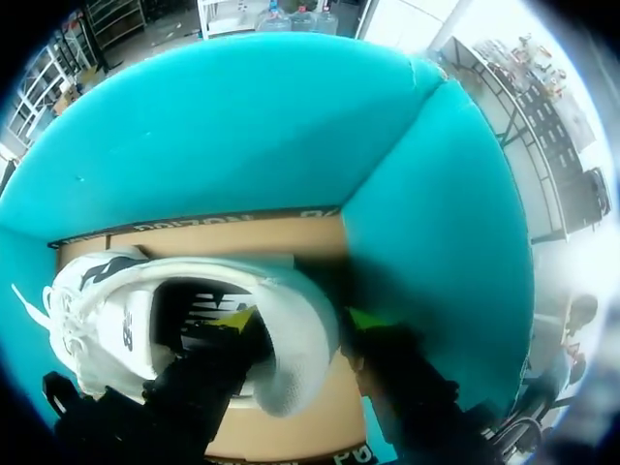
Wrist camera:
[request] Which is nearest the camera out of the spot at (274, 232) and the spot at (223, 187)?
[reply] the spot at (223, 187)
[request] Please estimate how far the spot at (274, 232) lies from the spot at (353, 139).
[reply] 11.0 cm
[request] What's the depth of the spot at (163, 149) in this frame?
[reply] 6.4 cm
[request] Is the spot at (398, 158) in excess of 6.6 cm from the lens? Yes or no?
[reply] yes
[request] Judging from the image, how far is the spot at (147, 184) from the spot at (398, 158)?
[reply] 13.1 cm
[request] how far away is the spot at (413, 160) from the camera in this shot
[reply] 7.8 cm
